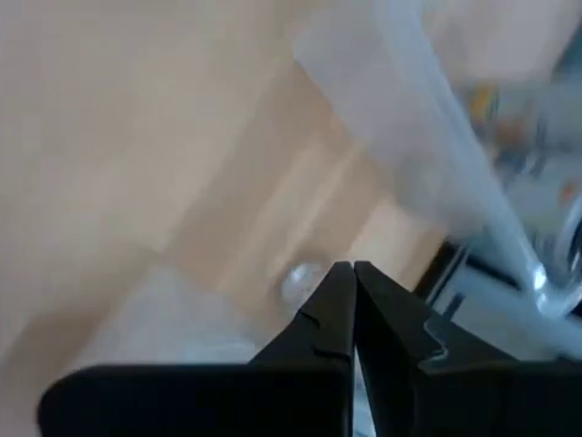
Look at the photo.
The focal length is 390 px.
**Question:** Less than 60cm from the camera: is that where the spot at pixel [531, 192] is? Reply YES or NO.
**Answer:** YES

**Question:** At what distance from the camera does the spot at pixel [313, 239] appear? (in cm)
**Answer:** It's roughly 33.9cm from the lens.

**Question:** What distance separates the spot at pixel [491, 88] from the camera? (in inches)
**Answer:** Approximately 13.0in.

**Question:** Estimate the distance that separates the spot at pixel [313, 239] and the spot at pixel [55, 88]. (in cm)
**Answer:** Roughly 21.1cm.

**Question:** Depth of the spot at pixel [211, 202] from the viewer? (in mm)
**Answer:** The depth is 292mm.

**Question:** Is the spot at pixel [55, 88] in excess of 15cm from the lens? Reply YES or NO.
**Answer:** YES

